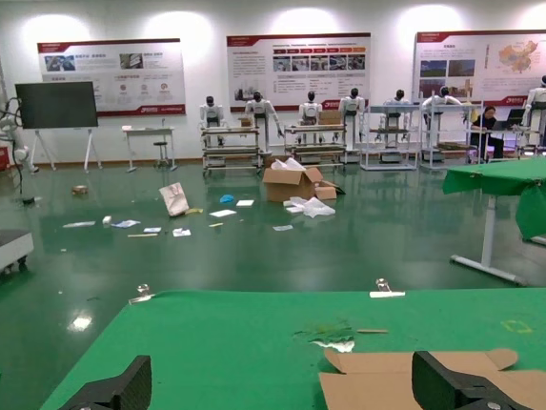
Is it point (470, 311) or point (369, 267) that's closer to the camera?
Point (470, 311)

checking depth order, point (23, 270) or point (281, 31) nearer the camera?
Point (23, 270)

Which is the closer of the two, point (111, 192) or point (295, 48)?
Point (111, 192)

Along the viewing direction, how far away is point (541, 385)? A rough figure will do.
About 49 cm

